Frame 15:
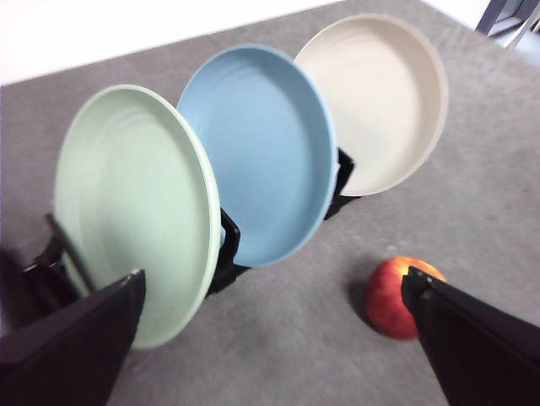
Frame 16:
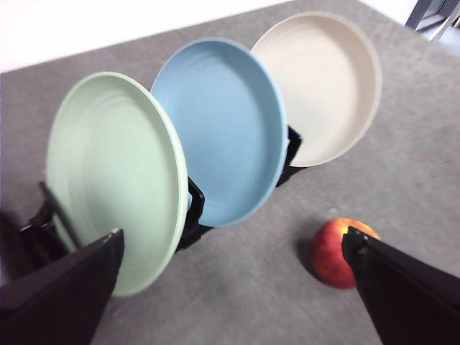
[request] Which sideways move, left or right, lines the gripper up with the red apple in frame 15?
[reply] right
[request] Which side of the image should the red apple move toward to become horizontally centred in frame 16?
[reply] left
